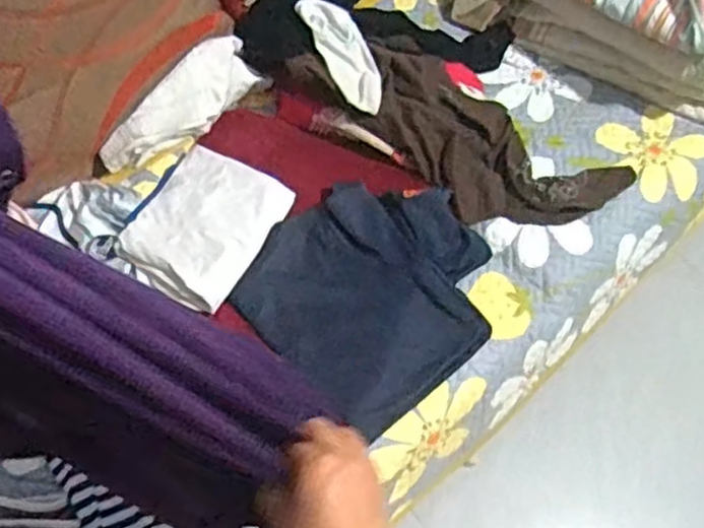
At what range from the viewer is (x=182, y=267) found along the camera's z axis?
1030 millimetres

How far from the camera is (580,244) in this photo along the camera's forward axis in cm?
108.9

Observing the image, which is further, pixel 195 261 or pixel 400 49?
pixel 400 49

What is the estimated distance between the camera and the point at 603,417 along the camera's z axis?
54.87 inches

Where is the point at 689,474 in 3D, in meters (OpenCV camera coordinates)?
(0.613, 0.383, 1.341)

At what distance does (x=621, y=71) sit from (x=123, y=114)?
78.6 cm

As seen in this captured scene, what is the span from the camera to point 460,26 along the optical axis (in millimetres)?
1258

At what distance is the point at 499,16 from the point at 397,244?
459mm

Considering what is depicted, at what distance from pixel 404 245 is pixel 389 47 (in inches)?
12.20

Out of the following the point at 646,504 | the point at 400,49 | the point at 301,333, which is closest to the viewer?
the point at 301,333

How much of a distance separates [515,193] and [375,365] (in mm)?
335

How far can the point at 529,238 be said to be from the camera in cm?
110.4

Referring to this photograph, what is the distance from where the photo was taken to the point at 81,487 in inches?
36.64

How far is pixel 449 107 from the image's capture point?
1129 millimetres

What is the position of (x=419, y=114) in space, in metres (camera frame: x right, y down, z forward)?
(0.100, -0.224, 1.105)

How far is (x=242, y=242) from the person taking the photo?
1.043 m

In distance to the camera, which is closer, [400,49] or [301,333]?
[301,333]

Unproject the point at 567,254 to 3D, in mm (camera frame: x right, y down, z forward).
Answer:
(316, -14, 1085)

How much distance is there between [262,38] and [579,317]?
2.138ft

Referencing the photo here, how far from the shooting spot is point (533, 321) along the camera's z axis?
1.049 meters

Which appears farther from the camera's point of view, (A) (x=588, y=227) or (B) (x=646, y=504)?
(B) (x=646, y=504)

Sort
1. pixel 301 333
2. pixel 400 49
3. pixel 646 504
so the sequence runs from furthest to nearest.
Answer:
1. pixel 646 504
2. pixel 400 49
3. pixel 301 333

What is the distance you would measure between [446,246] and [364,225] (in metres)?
0.121
